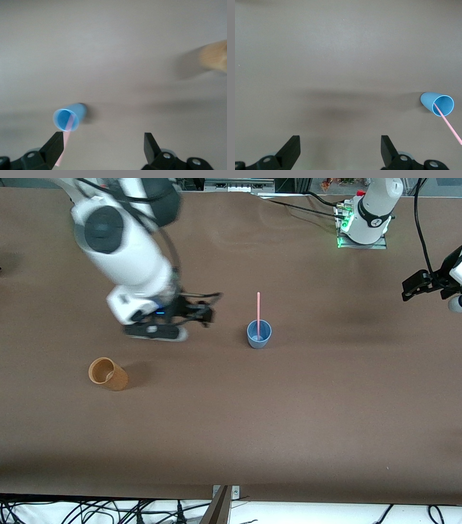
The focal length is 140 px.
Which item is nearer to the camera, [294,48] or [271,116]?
[294,48]

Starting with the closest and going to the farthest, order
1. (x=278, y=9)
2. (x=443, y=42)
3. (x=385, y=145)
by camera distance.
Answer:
(x=385, y=145) < (x=278, y=9) < (x=443, y=42)

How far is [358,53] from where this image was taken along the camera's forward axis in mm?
529

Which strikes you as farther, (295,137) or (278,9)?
(278,9)

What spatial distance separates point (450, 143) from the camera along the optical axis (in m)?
0.614

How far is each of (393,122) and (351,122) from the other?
0.602 ft

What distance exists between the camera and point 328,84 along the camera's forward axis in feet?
1.796

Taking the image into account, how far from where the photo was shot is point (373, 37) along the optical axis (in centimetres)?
51.9

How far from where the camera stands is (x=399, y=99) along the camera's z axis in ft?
1.864

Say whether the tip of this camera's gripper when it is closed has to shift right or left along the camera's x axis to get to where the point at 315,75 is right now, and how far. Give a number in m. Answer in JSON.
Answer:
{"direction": "left", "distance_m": 0.125}

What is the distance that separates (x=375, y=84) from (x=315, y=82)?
240 mm

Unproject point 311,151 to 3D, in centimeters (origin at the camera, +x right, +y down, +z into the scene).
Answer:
(-16.8, 28.8, 60.2)

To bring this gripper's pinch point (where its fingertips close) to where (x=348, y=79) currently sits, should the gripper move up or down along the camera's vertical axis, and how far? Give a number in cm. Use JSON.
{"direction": "up", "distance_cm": 8.9}

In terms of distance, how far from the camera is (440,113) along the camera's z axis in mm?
467

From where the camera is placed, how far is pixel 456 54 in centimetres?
54.0

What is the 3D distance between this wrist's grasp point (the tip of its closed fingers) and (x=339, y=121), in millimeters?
422

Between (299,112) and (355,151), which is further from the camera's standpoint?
(355,151)

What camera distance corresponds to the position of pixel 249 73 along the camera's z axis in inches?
20.89

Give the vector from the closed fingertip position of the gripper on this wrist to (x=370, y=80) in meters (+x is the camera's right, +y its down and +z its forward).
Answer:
(0.093, -0.085, 0.386)

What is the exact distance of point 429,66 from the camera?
1.792 feet

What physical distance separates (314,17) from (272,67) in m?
0.247

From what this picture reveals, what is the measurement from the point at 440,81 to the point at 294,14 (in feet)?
2.055

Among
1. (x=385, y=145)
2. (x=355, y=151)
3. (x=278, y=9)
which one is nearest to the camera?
(x=385, y=145)

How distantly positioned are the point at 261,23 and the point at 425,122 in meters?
0.766

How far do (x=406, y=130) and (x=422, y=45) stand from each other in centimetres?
36.0

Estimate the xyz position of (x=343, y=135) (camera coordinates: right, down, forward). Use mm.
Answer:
(-27, 210, 589)

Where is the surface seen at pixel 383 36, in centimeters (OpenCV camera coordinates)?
(12.7, -18.8, 51.9)
